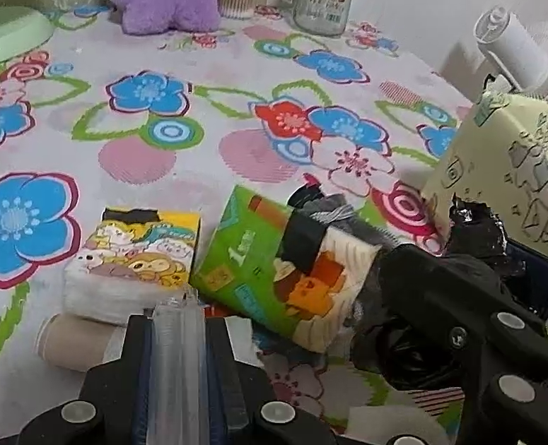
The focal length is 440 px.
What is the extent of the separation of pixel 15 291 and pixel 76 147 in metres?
0.128

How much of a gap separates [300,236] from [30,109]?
0.259m

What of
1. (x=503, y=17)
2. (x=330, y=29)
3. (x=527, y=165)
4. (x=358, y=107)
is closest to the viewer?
(x=527, y=165)

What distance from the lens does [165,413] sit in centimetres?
8.7

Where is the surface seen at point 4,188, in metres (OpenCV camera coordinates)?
(-0.170, -0.022, 0.238)

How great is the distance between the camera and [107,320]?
6.50 inches

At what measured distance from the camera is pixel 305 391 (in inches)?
7.45

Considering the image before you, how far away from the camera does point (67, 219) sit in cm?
23.3

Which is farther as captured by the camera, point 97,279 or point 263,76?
point 263,76

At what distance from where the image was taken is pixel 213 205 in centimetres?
26.5

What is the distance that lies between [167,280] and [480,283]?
11.4 cm

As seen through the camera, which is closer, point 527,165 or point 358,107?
point 527,165

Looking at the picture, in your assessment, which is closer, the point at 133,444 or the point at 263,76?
the point at 133,444

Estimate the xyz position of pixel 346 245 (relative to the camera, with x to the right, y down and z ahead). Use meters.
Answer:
(0.031, 0.010, 0.186)

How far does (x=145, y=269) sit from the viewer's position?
16.8cm

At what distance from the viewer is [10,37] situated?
373 millimetres

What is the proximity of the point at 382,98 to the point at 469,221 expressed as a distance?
0.302m

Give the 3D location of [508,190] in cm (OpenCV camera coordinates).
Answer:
(13.4, -1.7, 22.0)

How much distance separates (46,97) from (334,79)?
287 mm

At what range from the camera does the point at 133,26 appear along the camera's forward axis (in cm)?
44.5

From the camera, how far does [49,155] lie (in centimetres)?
27.0

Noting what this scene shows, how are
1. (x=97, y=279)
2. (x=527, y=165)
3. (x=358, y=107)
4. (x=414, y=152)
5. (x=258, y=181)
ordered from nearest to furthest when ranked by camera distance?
(x=97, y=279)
(x=527, y=165)
(x=258, y=181)
(x=414, y=152)
(x=358, y=107)

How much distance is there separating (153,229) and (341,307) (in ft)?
0.307
